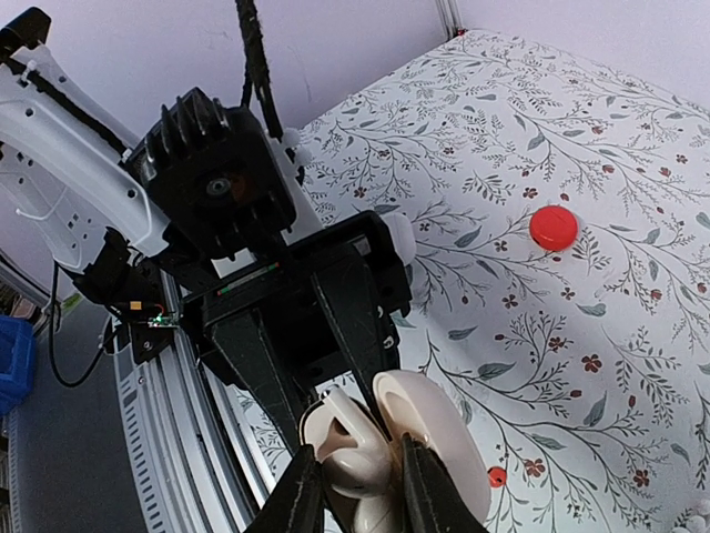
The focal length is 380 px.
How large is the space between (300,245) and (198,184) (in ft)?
0.23

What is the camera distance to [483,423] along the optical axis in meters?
0.27

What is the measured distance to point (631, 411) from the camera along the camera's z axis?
8.87 inches

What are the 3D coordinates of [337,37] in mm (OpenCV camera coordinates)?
(-35, -424, 622)

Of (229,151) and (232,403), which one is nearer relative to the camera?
(229,151)

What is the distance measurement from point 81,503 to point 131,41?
0.67 metres

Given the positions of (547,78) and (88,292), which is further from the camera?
(547,78)

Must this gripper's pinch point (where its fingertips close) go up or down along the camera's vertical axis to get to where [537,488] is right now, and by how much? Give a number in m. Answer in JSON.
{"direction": "down", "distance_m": 0.113}

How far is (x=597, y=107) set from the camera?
0.42 meters

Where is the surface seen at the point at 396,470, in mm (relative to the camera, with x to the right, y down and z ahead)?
(9, 46, 76)

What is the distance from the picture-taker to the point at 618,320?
269 millimetres

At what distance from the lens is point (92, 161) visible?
7.92 inches

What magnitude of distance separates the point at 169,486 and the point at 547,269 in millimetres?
442

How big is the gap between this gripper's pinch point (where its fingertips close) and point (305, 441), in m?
0.02

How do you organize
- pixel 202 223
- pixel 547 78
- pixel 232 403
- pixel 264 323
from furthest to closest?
1. pixel 547 78
2. pixel 232 403
3. pixel 264 323
4. pixel 202 223

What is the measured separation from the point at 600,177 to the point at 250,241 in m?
0.40

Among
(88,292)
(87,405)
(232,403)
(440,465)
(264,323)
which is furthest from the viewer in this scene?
(87,405)

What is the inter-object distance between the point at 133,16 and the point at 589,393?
73.4 cm

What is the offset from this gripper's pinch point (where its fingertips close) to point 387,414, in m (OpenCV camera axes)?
(0.008, -0.009, 0.008)

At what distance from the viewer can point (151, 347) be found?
17.01 inches

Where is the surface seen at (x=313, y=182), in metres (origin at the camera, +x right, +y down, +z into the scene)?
(-0.060, -0.113, 0.520)

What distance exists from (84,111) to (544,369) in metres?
0.39

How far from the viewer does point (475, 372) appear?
0.30 metres

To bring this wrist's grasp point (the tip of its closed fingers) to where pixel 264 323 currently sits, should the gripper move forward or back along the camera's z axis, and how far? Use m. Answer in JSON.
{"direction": "forward", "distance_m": 0.046}

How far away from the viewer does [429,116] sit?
0.52 meters

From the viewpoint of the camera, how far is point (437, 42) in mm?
732

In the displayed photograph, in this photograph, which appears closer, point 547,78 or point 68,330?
point 547,78
